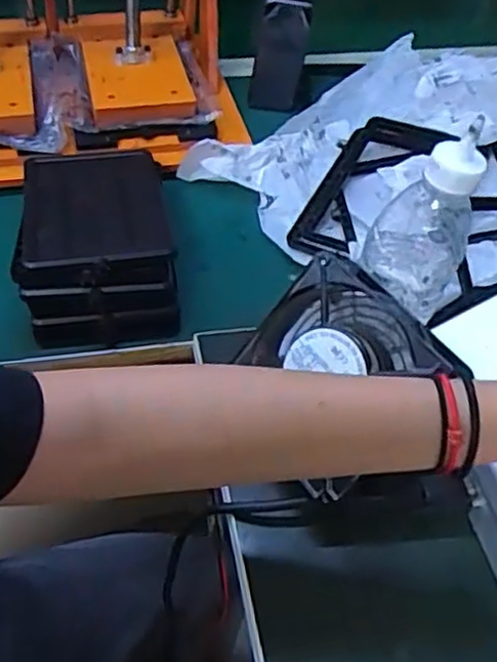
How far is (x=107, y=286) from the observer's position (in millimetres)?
522

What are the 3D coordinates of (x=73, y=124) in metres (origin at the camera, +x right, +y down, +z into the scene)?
(-0.174, -0.205, 0.659)

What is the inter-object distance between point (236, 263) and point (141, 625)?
334 millimetres

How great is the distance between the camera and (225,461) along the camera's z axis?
34.4 centimetres

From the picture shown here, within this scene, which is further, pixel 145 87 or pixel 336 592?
pixel 145 87

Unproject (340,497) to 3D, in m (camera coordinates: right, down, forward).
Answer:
(0.057, 0.104, 0.461)

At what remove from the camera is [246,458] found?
0.344 metres

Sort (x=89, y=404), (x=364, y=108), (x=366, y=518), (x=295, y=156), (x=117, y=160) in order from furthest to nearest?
1. (x=364, y=108)
2. (x=295, y=156)
3. (x=117, y=160)
4. (x=366, y=518)
5. (x=89, y=404)

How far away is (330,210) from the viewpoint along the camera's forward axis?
65.2 centimetres

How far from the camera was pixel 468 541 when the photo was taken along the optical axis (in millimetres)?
471

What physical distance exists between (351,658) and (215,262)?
334mm

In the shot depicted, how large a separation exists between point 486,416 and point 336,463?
0.248 ft

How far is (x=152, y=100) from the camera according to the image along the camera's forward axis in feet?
2.205

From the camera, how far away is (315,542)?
18.11 inches

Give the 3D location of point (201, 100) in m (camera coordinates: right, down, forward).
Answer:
(-0.050, -0.245, 0.714)

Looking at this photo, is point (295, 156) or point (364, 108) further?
point (364, 108)

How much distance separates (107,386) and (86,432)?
2.5 cm

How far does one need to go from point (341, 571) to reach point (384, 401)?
152mm

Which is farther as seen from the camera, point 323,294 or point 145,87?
point 145,87

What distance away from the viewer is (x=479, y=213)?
63.7 cm

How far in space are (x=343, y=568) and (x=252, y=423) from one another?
0.533 feet

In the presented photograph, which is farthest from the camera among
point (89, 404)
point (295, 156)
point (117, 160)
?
point (295, 156)

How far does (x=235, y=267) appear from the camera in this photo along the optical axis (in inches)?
24.59
